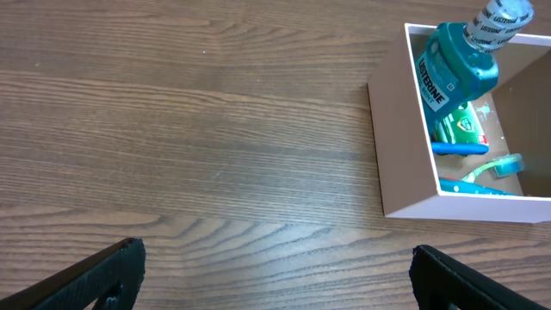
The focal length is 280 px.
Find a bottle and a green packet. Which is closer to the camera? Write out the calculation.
Bottle: pixel (456, 65), depth ≈ 24.4 cm
Green packet: pixel (458, 129), depth ≈ 33.4 cm
Comparison: 24.4 < 33.4
Answer: bottle
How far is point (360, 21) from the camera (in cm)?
43.0
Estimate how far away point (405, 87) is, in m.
0.28
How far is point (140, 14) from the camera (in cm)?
39.6
